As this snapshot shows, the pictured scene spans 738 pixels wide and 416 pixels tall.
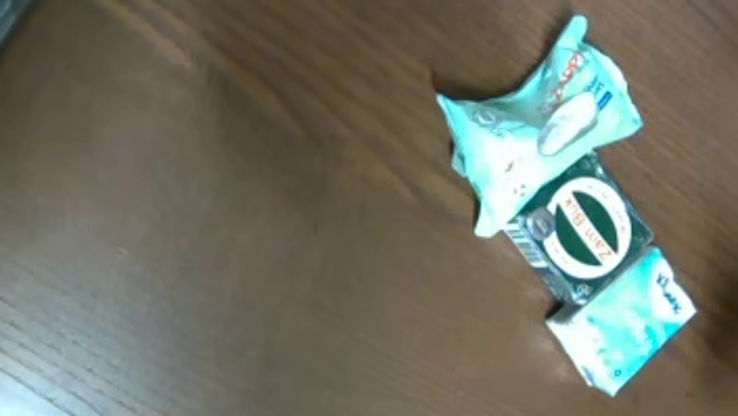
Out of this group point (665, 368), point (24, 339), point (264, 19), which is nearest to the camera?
point (24, 339)

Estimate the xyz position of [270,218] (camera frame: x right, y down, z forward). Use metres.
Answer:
(-0.052, 0.006, 0.356)

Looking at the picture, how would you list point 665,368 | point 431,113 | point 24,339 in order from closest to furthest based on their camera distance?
point 24,339, point 431,113, point 665,368

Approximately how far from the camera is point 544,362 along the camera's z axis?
0.400 meters

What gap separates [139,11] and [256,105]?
7.5 centimetres

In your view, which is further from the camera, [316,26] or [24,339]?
[316,26]

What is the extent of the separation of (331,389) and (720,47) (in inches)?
12.80

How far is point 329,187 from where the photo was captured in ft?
1.200

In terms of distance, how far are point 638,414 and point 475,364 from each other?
0.114 m

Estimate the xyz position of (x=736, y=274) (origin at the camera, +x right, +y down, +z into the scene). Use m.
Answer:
(0.233, 0.043, 0.444)

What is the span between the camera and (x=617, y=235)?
39.0 centimetres

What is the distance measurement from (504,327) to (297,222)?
0.135 meters

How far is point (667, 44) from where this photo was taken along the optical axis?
436 mm

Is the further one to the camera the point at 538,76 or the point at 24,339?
the point at 538,76

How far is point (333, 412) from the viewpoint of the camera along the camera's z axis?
0.361 meters

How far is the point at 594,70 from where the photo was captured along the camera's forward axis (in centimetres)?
37.7

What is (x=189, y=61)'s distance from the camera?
1.137 ft

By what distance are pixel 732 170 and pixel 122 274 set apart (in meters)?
0.376

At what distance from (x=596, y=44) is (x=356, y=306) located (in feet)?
0.703

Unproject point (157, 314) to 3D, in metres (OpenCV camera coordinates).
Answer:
(-0.107, 0.054, 0.336)

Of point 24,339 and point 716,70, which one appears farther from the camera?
point 716,70

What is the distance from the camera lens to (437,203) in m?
0.384

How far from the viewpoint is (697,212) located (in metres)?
0.437
